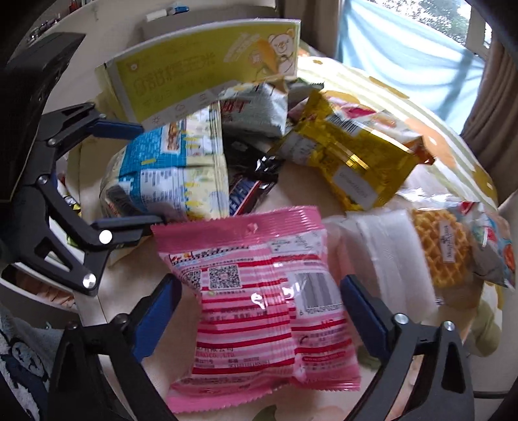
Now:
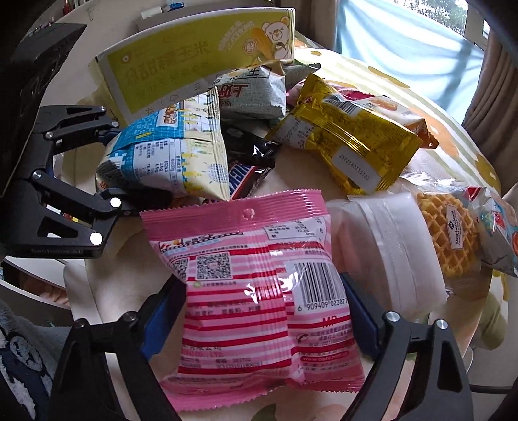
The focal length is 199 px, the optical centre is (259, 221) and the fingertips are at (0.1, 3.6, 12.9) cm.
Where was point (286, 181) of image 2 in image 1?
[289, 195]
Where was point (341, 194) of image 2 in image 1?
[340, 210]
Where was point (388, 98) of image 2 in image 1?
[387, 114]
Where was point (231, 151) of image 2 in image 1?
[236, 165]
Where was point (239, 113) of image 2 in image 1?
[240, 129]
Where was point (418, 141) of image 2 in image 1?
[414, 160]
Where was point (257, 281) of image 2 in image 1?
[263, 289]
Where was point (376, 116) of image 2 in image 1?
[375, 136]
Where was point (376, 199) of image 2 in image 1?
[373, 215]
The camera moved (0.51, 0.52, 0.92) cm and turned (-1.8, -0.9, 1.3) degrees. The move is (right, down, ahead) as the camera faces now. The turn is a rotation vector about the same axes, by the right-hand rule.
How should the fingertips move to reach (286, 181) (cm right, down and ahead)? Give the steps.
Match in image 1: (289, 195)
Lens distortion: small
With the camera's turn undone = (289, 195) rotated by (1.8, 0.9, -1.3) degrees = (292, 188)
Disparity in y = 188 - 181 = 7 px, too small to triangulate
Estimated depth ≈ 15.9 cm
Right of the camera = (x - centre x) × depth / focal length = (286 - 259) × 15.9 / 199 = 2.2 cm
Down from the camera = (y - centre y) × depth / focal length = (181 - 221) × 15.9 / 199 = -3.2 cm
From the fingertips = (right, down, depth) - fingertips = (2.2, -3.2, 15.9) - (0.1, 3.6, 12.9) = (2.1, -6.8, 3.0) cm
Between the fingers? no
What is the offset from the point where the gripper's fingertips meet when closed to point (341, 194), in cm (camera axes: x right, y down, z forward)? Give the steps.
Match in image 1: (340, 210)
Lens distortion: small
With the camera's turn undone = (340, 210) rotated by (1.8, 0.9, -1.3) degrees = (344, 202)
Disparity in y = 202 - 194 = 8 px, too small to triangulate
Estimated depth ≈ 15.2 cm
Right of the camera ≈ 6.7 cm
Down from the camera ≈ -2.2 cm
From the fingertips = (right, down, depth) - fingertips = (6.7, -2.2, 15.2) - (0.1, 3.6, 12.9) = (6.6, -5.8, 2.3) cm
Between the fingers? no
